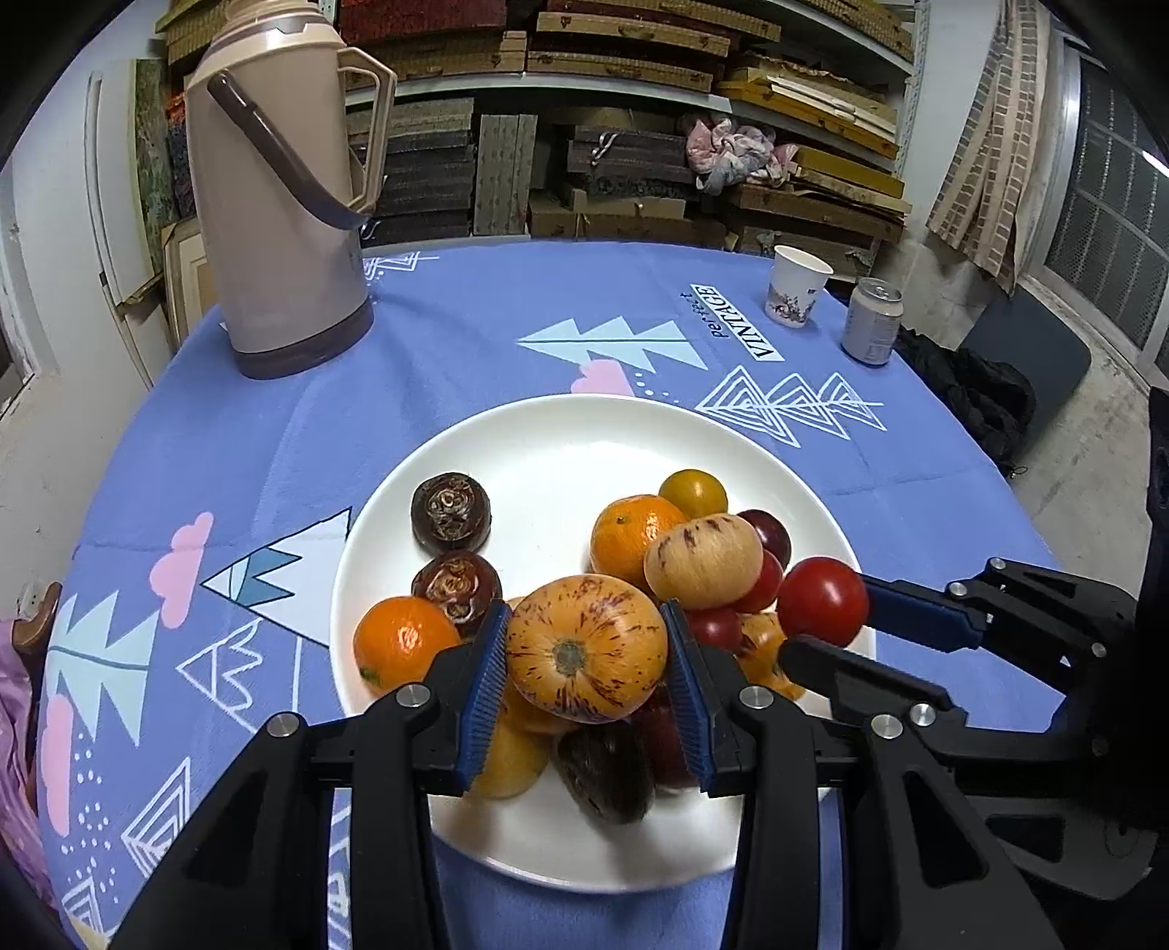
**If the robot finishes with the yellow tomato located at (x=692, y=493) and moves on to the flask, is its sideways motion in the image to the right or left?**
left

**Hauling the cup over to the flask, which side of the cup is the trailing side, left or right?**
right

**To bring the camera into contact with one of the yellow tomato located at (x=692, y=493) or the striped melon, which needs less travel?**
the striped melon

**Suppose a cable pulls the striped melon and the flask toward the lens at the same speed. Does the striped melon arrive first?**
yes

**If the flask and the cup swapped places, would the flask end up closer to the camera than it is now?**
no

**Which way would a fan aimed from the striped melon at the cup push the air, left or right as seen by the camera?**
right

